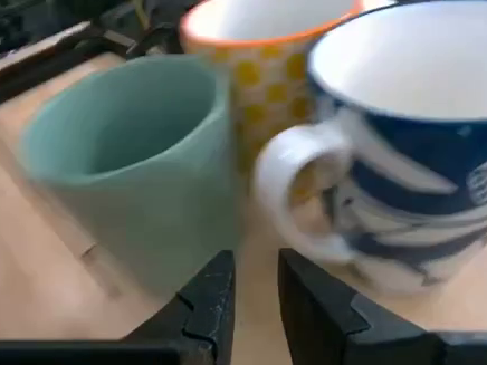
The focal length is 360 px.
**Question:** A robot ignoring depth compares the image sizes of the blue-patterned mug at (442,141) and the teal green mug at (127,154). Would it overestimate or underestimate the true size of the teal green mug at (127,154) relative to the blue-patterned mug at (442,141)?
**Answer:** underestimate

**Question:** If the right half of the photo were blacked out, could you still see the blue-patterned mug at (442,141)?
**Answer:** no

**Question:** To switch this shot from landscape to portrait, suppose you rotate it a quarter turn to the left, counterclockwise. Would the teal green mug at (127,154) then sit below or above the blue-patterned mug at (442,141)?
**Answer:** below

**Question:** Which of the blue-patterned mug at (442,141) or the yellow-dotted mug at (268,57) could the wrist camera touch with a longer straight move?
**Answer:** the yellow-dotted mug

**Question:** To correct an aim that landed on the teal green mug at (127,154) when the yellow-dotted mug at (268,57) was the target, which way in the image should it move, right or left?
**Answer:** right

